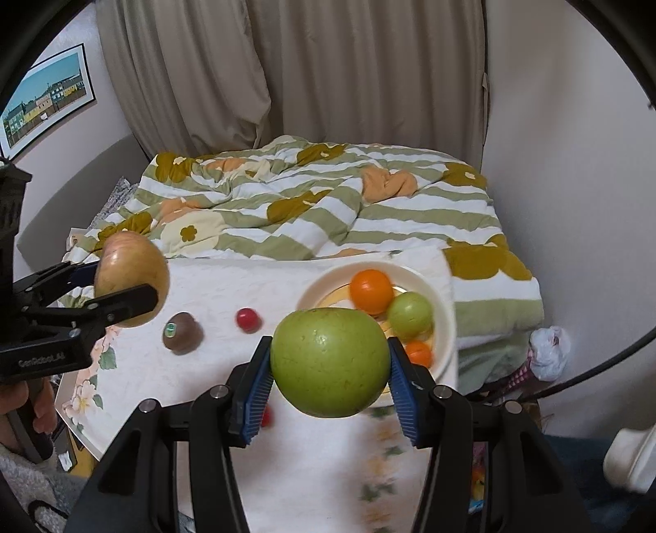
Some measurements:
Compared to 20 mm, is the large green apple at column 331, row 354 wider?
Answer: Yes
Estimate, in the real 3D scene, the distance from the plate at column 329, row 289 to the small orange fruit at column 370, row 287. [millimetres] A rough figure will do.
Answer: Around 70 mm
